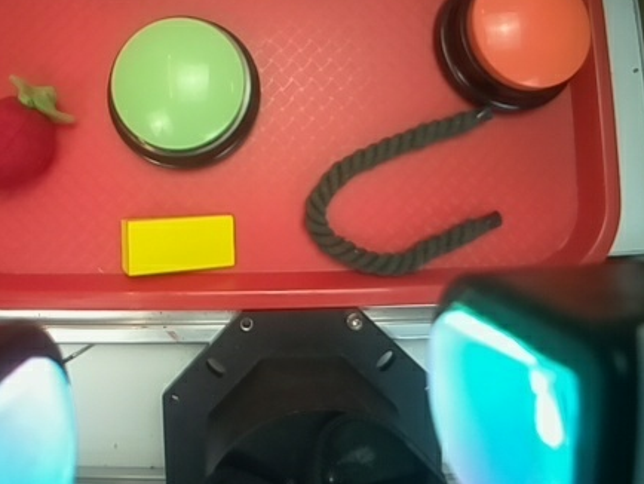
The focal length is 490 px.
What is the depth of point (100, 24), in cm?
29.0
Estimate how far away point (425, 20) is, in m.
0.29
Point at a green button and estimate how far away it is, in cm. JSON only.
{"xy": [181, 86], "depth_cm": 25.5}
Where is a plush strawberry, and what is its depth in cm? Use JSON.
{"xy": [8, 140], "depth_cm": 24.9}
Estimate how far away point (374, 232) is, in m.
0.28
